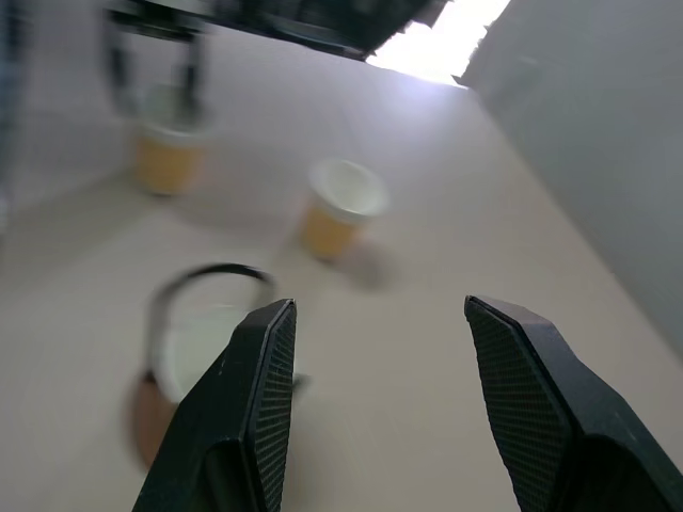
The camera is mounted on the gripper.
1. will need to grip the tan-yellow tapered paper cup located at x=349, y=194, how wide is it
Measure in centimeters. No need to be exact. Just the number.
10
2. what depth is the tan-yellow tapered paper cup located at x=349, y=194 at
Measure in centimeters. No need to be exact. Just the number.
44
